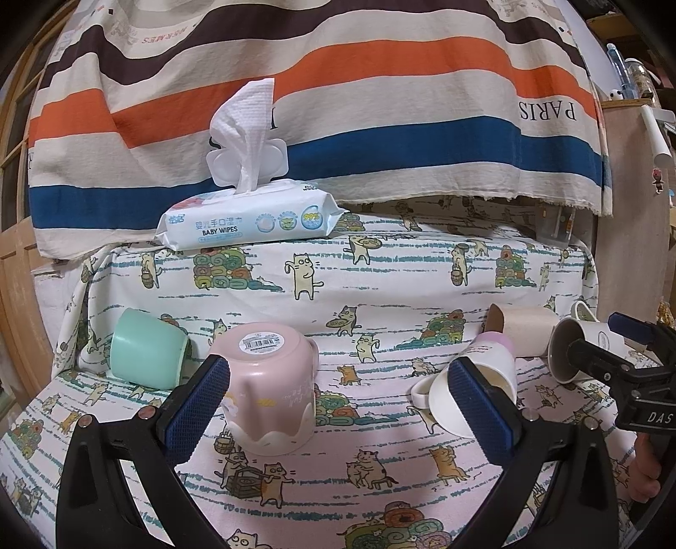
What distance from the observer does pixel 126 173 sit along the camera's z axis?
0.239 metres

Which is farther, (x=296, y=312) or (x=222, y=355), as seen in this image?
(x=296, y=312)

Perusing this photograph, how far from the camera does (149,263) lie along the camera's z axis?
0.261 m

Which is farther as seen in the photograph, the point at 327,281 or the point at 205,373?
the point at 327,281

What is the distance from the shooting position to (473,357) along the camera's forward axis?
0.187m

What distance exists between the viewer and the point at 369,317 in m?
0.317

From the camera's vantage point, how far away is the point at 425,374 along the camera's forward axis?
0.284m

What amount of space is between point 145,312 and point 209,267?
0.401 feet

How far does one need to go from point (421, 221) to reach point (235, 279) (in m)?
0.301

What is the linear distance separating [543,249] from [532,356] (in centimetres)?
18.0

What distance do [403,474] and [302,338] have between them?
5.42 inches

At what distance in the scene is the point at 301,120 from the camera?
303 mm

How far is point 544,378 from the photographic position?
23.9 centimetres

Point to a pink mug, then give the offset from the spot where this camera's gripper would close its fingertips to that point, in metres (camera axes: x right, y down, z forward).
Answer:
[266,386], offset (-0.046, 0.034, 0.027)

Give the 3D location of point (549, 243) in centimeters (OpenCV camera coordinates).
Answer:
(38.6, -7.1, 35.0)

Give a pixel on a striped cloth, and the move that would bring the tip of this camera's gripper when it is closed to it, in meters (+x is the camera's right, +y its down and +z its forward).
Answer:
[338,84], offset (0.002, -0.301, 0.146)

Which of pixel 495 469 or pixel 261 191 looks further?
pixel 261 191

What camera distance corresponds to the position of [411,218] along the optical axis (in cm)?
40.0

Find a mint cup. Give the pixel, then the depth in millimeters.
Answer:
(145, 352), 223 millimeters

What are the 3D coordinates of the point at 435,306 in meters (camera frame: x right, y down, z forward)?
(0.129, 0.032, 0.320)
